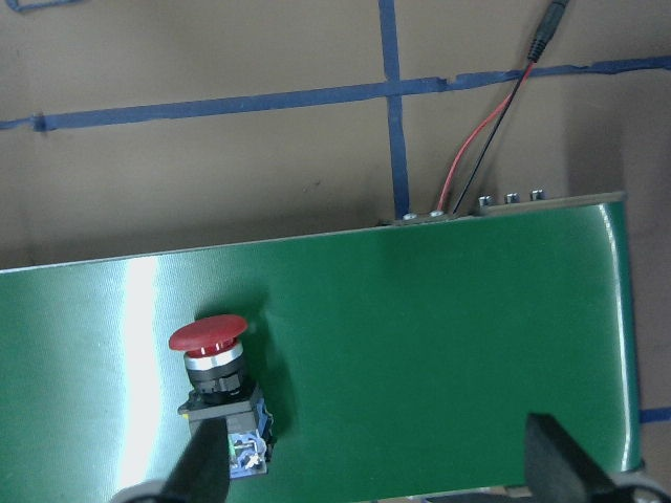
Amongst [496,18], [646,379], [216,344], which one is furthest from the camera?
[646,379]

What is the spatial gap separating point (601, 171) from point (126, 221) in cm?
31.9

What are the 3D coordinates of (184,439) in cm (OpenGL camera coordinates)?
(-8.5, -10.5, -27.1)

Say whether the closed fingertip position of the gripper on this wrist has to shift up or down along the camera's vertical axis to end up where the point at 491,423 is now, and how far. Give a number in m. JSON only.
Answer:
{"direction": "down", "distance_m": 0.037}

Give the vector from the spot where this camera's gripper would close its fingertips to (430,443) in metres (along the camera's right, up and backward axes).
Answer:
(0.039, -0.049, -0.109)

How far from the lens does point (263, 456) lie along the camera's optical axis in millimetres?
253

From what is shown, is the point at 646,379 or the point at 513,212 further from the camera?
the point at 646,379

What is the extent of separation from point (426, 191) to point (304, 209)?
8.2cm

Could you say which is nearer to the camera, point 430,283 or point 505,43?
point 430,283

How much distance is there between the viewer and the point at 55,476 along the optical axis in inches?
10.71

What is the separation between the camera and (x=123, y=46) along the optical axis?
31.9 centimetres

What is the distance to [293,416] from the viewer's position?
269mm

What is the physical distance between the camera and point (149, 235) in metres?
0.328

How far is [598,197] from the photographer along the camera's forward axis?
256mm

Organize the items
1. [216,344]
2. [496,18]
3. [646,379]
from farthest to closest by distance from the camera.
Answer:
[646,379], [496,18], [216,344]

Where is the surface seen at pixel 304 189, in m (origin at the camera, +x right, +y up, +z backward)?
(-0.022, 0.042, -0.325)

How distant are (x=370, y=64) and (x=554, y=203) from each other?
148 mm

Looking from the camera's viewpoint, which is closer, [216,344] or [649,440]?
[216,344]

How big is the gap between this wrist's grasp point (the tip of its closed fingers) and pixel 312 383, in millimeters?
111

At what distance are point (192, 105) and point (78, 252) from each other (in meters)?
0.126

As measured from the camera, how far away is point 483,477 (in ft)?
0.882

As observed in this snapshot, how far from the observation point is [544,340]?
0.263 meters

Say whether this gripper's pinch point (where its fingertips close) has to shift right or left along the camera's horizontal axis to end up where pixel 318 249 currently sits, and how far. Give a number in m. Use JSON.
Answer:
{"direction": "left", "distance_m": 0.022}

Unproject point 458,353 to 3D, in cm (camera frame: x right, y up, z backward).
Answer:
(6.6, -5.5, -26.5)

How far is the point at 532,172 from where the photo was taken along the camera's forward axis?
0.324m

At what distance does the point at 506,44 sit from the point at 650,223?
15.4 centimetres

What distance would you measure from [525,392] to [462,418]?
3.7 cm
